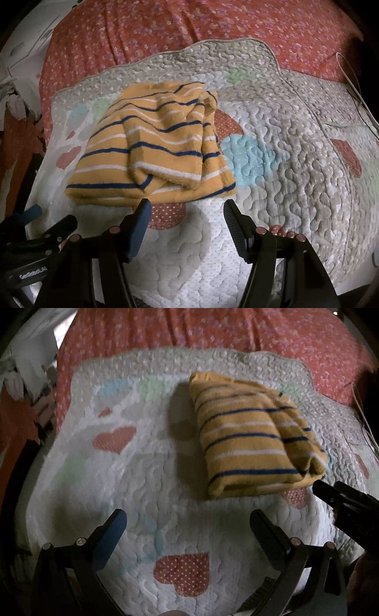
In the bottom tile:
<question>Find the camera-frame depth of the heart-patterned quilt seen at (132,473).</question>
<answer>The depth is 18.1 cm.</answer>
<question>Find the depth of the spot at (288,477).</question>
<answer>The depth is 12.9 cm.</answer>
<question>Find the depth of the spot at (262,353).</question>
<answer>The depth is 28.6 cm.</answer>
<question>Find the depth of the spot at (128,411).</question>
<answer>The depth is 30.5 cm.</answer>
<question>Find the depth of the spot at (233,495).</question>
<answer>The depth is 14.5 cm.</answer>
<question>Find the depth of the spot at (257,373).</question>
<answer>The depth is 32.6 cm.</answer>
